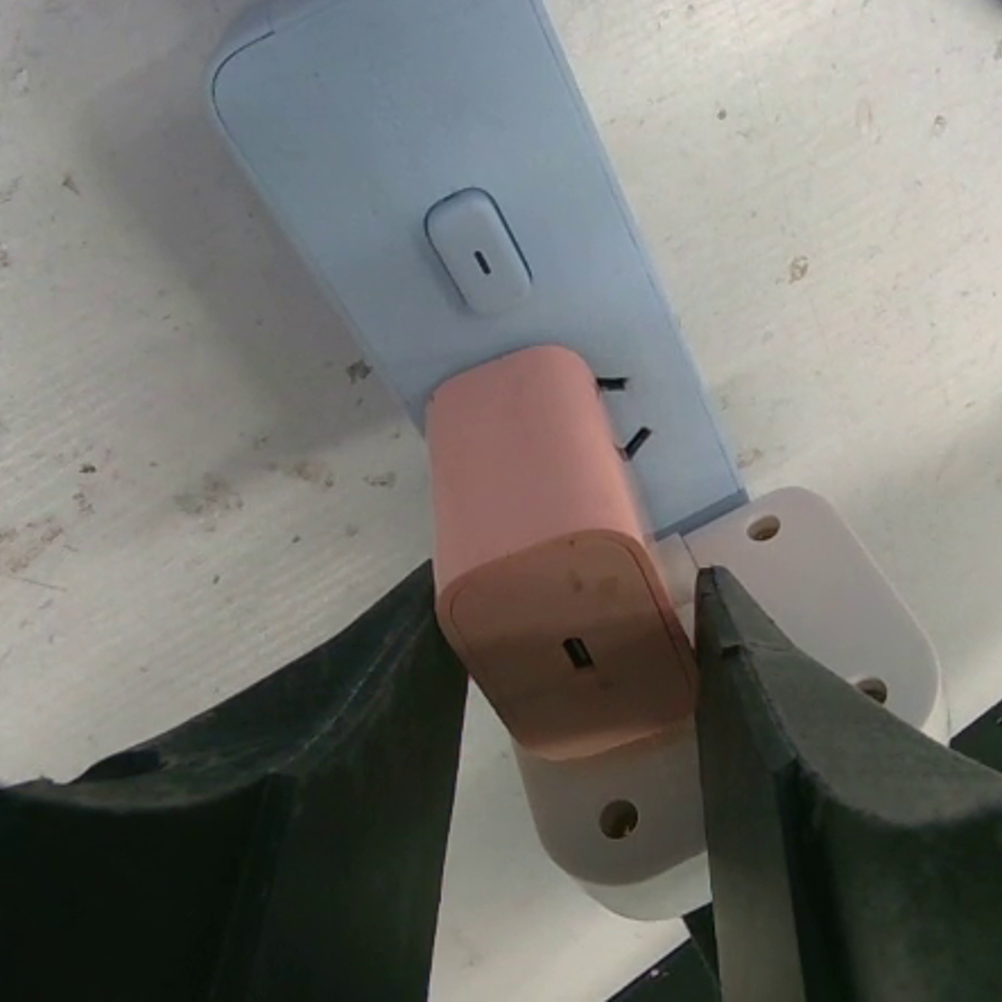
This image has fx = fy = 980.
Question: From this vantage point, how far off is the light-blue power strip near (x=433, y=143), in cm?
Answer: Maybe 12.5 centimetres.

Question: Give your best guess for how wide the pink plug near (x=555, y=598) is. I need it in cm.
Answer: Roughly 2.6 centimetres.

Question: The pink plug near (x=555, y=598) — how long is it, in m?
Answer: It comes to about 0.058 metres.

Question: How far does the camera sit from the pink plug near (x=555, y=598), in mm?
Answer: Roughly 121 millimetres.

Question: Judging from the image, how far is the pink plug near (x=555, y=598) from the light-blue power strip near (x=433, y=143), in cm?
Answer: Somewhere around 6.0 centimetres.

